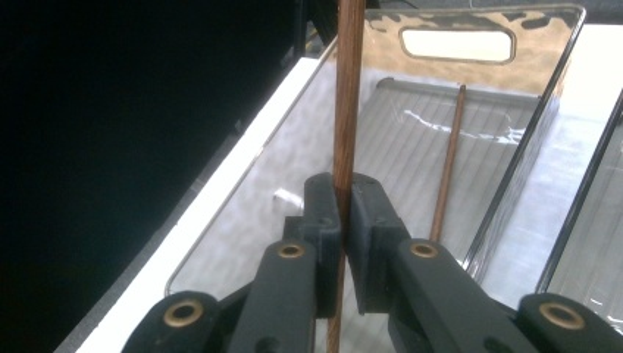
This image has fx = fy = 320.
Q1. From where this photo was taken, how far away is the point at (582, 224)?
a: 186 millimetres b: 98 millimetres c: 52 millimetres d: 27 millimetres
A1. a: 186 millimetres

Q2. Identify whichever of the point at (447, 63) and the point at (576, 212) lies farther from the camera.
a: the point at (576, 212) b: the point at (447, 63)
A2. b: the point at (447, 63)

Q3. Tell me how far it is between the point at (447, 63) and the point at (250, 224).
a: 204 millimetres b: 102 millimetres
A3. a: 204 millimetres

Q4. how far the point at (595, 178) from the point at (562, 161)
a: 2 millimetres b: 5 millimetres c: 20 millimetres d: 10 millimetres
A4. c: 20 millimetres

